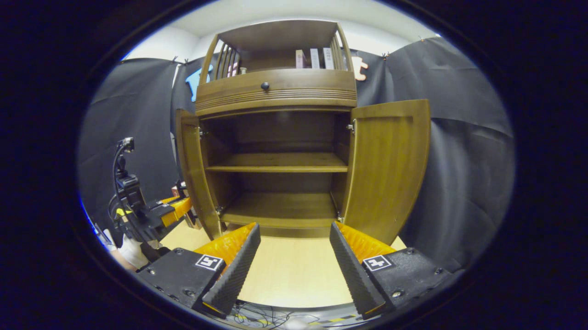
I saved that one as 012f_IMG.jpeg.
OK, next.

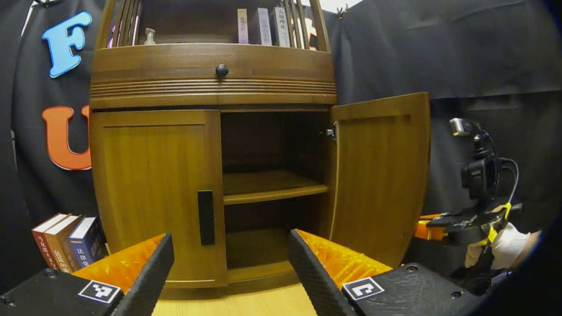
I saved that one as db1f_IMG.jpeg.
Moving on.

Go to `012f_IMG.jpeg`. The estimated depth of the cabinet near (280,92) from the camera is 40.1 centimetres.
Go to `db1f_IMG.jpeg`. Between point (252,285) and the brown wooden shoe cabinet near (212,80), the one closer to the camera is the brown wooden shoe cabinet near (212,80).
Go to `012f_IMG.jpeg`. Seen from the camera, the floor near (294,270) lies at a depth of 41.6 centimetres.
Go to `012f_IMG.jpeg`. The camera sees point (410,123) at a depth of 18.8 centimetres.
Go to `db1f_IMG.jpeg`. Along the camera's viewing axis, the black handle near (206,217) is 42.5 centimetres out.
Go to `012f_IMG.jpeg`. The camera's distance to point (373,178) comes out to 33.8 centimetres.
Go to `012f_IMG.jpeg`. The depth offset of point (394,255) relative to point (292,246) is -49.2 centimetres.
